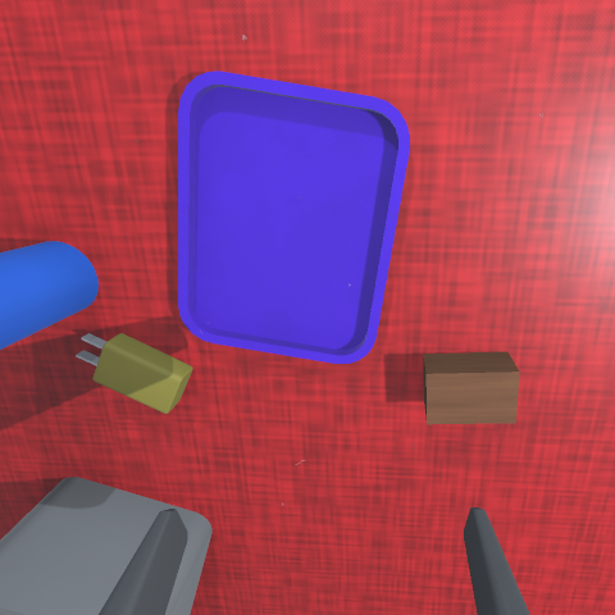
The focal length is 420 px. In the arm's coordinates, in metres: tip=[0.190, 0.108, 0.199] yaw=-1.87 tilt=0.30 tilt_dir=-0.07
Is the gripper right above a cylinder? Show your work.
Cylinder: at (19, 295)
Spot straight below the gripper: (360, 333)
Gap right in the image ≈ -0.155 m
Gap up in the image ≈ 0.035 m
Image right, in the arm's axes = (cos(yaw), sin(yaw)) = (cos(-1.87), sin(-1.87)) = (-0.295, -0.956)
Image up, in the arm's axes = (-sin(yaw), cos(yaw)) = (0.956, -0.295)
Move = gap right × image right + gap up × image up = -0.155 × (-0.295, -0.956) + 0.035 × (0.956, -0.295) = (0.079, 0.138) m
Target = tip + move = (0.190, 0.108) + (0.079, 0.138) = (0.269, 0.246) m
Length of the move = √(0.079² + 0.138²) = 0.159 m
Lined up (within 0.02 m)? 0.159 ≥ 0.02, so no
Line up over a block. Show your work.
Block: at (470, 388)
Spot straight below the gripper: (360, 333)
Gap right in the image ≈ 0.062 m
Gap up in the image ≈ -0.022 m
Image right, in the arm's axes = (cos(yaw), sin(yaw)) = (cos(-1.87), sin(-1.87)) = (-0.295, -0.956)
Image up, in the arm's axes = (-sin(yaw), cos(yaw)) = (0.956, -0.295)
Move = gap right × image right + gap up × image up = 0.062 × (-0.295, -0.956) + (-0.022) × (0.956, -0.295) = (-0.039, -0.053) m
Target = tip + move = (0.190, 0.108) + (-0.039, -0.053) = (0.151, 0.055) m
Length of the move = √((-0.039)² + (-0.053)²) = 0.066 m
Already lined up (within 0.02 m)? 0.066 ≥ 0.02, so no
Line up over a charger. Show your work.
Charger: at (139, 370)
Spot straight below the gripper: (360, 333)
Gap right in the image ≈ -0.128 m
Gap up in the image ≈ -0.022 m
Image right, in the arm's axes = (cos(yaw), sin(yaw)) = (cos(-1.87), sin(-1.87)) = (-0.295, -0.956)
Image up, in the arm's axes = (-sin(yaw), cos(yaw)) = (0.956, -0.295)
Move = gap right × image right + gap up × image up = -0.128 × (-0.295, -0.956) + (-0.022) × (0.956, -0.295) = (0.017, 0.129) m
Target = tip + move = (0.190, 0.108) + (0.017, 0.129) = (0.207, 0.237) m
Length of the move = √(0.017² + 0.129²) = 0.130 m
Already lined up (within 0.02 m)? 0.130 ≥ 0.02, so no
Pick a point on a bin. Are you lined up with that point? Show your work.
Bin: at (77, 554)
Spot straight below the gripper: (360, 333)
Gap right in the image ≈ -0.166 m
Gap up in the image ≈ -0.129 m
Image right, in the arm's axes = (cos(yaw), sin(yaw)) = (cos(-1.87), sin(-1.87)) = (-0.295, -0.956)
Image up, in the arm's axes = (-sin(yaw), cos(yaw)) = (0.956, -0.295)
Move = gap right × image right + gap up × image up = -0.166 × (-0.295, -0.956) + (-0.129) × (0.956, -0.295) = (-0.074, 0.197) m
Target = tip + move = (0.190, 0.108) + (-0.074, 0.197) = (0.116, 0.305) m
Length of the move = √((-0.074)² + 0.197²) = 0.210 m
Lined up (within 0.02 m)? 0.210 ≥ 0.02, so no
